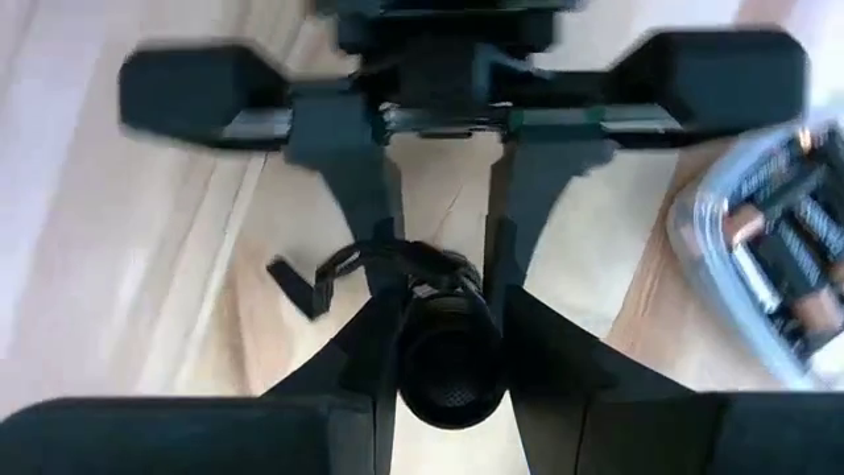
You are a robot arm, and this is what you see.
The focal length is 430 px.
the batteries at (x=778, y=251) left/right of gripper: Right.
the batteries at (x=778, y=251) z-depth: 0.18 metres.
